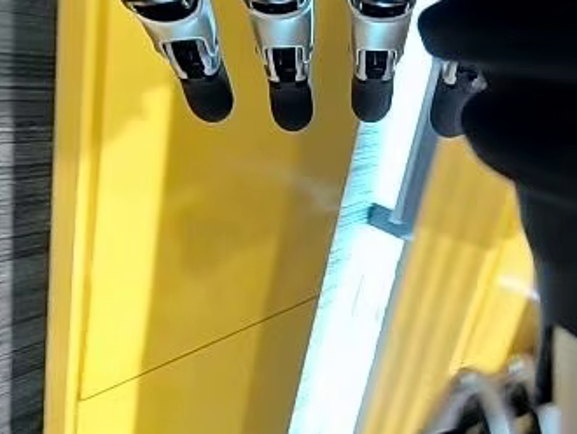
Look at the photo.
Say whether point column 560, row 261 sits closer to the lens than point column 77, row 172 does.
Yes
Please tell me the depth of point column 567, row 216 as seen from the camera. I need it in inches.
2.6 in
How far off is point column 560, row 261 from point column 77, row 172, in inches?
16.1 in
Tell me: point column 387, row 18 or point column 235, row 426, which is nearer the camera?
Point column 387, row 18
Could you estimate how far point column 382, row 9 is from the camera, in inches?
5.8 in
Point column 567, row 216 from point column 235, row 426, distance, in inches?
28.5 in
